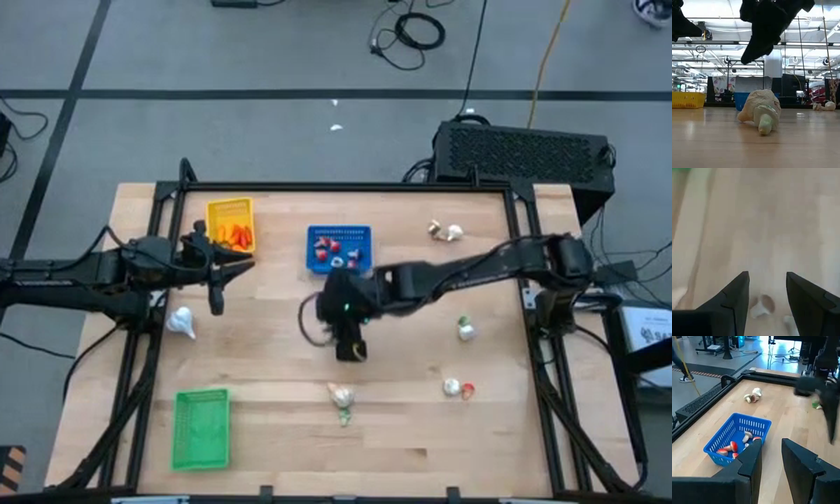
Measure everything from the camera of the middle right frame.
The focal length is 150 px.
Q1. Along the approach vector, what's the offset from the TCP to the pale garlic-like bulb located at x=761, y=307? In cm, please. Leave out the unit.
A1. 7.5

